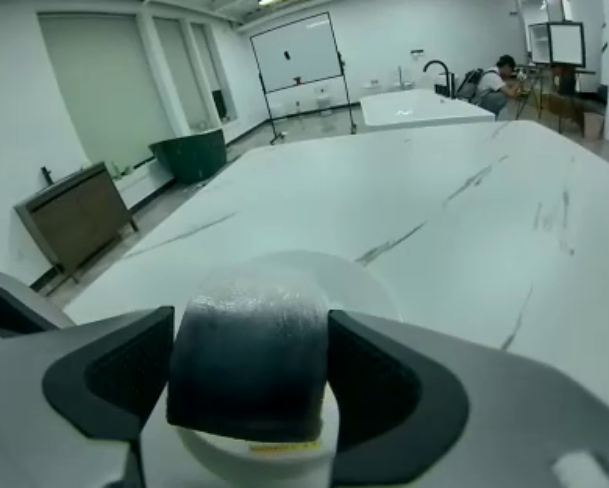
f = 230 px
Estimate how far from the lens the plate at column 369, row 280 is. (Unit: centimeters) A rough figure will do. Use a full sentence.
The distance from the camera to the plate at column 369, row 280 is 20 cm.
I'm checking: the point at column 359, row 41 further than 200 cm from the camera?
Yes
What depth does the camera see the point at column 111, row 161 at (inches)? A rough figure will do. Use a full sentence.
The camera sees the point at column 111, row 161 at a depth of 84 in.
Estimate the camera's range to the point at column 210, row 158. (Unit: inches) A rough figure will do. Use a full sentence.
The camera sees the point at column 210, row 158 at a depth of 111 in.
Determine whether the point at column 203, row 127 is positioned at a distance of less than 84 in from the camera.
No
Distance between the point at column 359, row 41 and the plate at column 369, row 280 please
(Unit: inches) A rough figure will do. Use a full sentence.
Going straight from the point at column 359, row 41 to the plate at column 369, row 280 covers 226 in.
